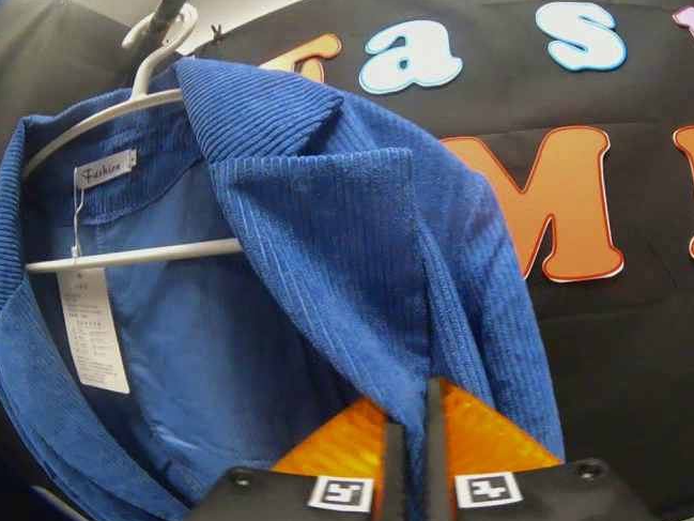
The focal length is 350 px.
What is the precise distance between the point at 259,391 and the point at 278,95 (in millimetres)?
171

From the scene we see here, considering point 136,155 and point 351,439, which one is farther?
point 136,155

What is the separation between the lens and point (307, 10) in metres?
0.782

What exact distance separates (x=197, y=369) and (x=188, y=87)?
0.175m

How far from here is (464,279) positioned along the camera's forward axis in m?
0.152

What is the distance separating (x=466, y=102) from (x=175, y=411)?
710 millimetres

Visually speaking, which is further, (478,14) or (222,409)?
(478,14)

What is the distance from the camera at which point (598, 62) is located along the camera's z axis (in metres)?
0.457

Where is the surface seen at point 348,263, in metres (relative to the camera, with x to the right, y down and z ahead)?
(0.000, 0.001, 0.134)

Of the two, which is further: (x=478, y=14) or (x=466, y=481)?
(x=478, y=14)

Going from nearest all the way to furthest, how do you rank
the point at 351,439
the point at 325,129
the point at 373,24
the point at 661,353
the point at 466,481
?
1. the point at 466,481
2. the point at 351,439
3. the point at 325,129
4. the point at 661,353
5. the point at 373,24

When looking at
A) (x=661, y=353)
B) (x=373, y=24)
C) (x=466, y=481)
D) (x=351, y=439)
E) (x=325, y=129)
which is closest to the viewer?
(x=466, y=481)

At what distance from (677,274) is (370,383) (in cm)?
67.7

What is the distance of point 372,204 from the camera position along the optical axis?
12.5 centimetres

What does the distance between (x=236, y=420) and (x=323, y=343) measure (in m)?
0.108

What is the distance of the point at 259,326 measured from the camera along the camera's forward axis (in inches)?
6.98

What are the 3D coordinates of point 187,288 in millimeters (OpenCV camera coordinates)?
(-94, 19, 185)

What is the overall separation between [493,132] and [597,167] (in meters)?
0.216

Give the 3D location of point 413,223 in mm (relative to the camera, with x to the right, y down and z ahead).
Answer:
(26, -16, 131)

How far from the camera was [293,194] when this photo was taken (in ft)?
0.409

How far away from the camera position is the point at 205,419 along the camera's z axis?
0.591ft

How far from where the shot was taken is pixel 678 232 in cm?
41.8

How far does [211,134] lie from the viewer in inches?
5.19
